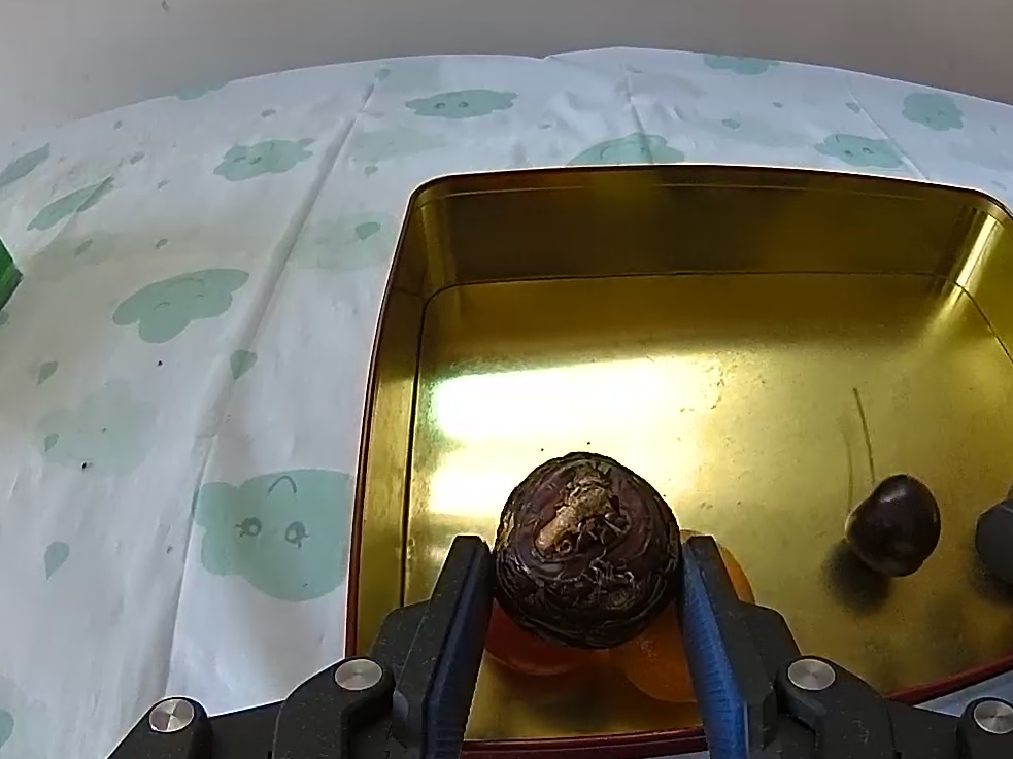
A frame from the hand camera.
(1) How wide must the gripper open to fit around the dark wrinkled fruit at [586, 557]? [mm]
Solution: about 34 millimetres
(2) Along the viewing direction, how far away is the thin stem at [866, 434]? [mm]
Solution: about 199 millimetres
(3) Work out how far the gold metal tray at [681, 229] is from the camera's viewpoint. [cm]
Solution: about 22.9 centimetres
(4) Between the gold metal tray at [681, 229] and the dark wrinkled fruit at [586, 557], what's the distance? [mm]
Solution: about 155 millimetres
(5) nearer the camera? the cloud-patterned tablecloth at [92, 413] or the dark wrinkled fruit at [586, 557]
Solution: the dark wrinkled fruit
